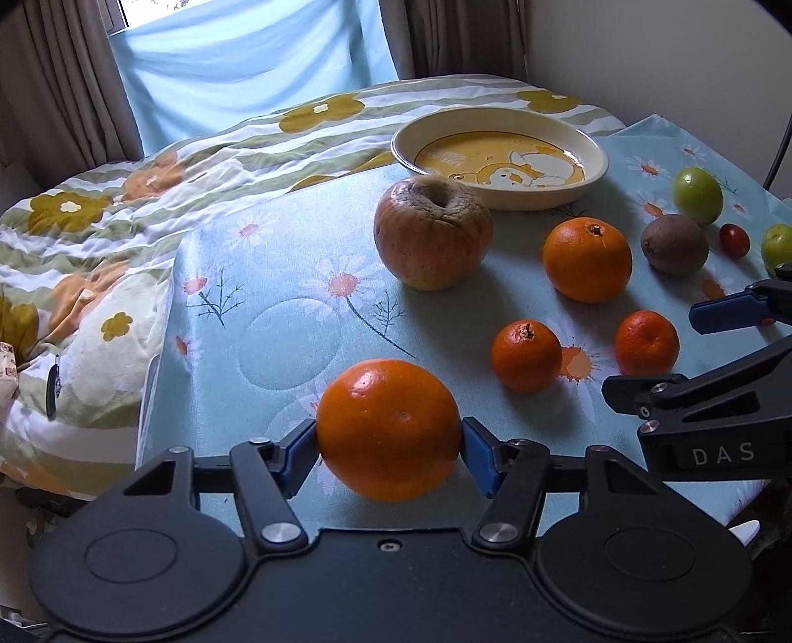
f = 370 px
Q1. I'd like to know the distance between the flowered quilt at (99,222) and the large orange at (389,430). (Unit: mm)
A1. around 1122 mm

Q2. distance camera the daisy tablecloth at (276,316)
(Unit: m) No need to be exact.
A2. around 0.24 m

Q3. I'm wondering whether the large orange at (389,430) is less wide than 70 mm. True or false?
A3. true

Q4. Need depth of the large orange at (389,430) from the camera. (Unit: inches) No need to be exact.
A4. around 5 in

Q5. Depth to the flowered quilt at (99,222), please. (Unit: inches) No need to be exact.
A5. around 30 in

